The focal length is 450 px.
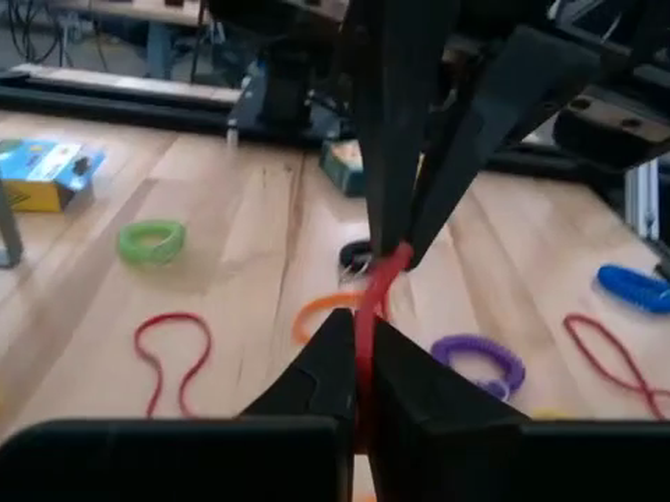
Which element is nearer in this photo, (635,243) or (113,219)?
(113,219)

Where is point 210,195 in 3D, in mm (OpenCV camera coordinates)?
(-111, -49, 396)

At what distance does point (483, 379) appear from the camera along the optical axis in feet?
0.861

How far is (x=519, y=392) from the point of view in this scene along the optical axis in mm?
261

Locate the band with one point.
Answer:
(378,285)

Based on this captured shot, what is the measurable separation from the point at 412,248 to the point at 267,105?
0.415 metres

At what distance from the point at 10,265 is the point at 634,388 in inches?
15.67

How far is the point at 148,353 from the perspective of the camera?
0.244 m

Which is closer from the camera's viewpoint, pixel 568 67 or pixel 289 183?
pixel 568 67

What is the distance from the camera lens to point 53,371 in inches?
8.85

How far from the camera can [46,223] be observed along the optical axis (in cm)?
32.8

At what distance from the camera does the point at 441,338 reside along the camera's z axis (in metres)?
0.281

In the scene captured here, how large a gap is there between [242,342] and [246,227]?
12.4 cm

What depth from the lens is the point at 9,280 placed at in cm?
27.3

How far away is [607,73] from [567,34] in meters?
0.022

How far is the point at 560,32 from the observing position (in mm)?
145

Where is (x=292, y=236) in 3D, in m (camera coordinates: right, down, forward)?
(-0.034, -0.012, 0.361)

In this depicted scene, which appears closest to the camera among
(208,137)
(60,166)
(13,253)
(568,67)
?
(568,67)
